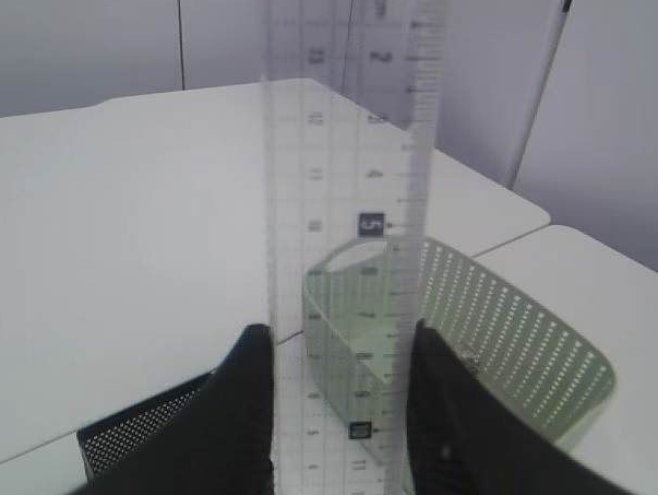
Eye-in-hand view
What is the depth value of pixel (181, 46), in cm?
98.2 centimeters

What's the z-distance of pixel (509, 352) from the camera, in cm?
43.9 centimeters

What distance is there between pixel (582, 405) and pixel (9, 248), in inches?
21.0 inches

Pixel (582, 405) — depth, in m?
0.384 meters

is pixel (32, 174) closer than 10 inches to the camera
no

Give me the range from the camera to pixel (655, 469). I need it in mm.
406 millimeters

